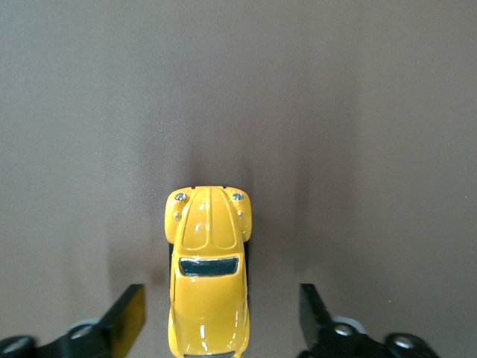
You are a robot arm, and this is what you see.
Q1. Give the pixel coordinates of the car. (Use "unknown" if it's out of view.)
A1. [209, 273]

